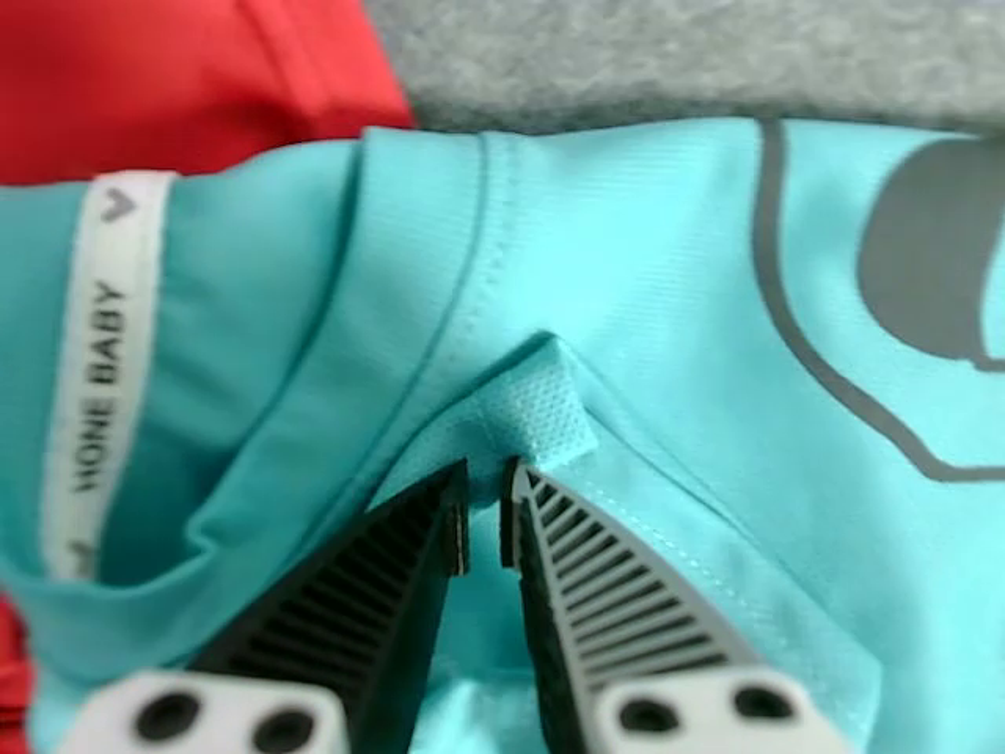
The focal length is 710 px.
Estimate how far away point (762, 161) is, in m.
0.129
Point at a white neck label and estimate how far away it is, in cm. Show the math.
Location: (104, 362)
Edge pixels: (71, 579), (130, 174)
Apparent size = √((130 - 71)² + (579 - 174)²) = 409 px
Real size ≈ 7.1 cm
Depth = focal length · real size / apparent size = 710 · 7.1 / 409 = 12.3 cm
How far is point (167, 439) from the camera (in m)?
0.126
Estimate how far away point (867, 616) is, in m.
0.141
